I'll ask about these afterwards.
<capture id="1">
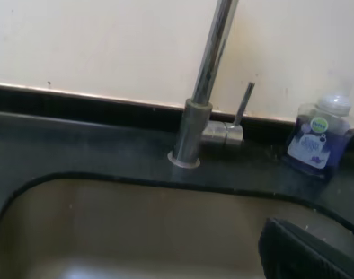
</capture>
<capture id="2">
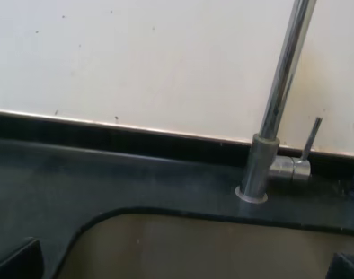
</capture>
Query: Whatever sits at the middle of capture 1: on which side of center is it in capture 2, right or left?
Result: right
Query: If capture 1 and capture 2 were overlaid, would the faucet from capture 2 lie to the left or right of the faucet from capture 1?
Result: right
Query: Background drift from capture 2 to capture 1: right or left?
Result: left
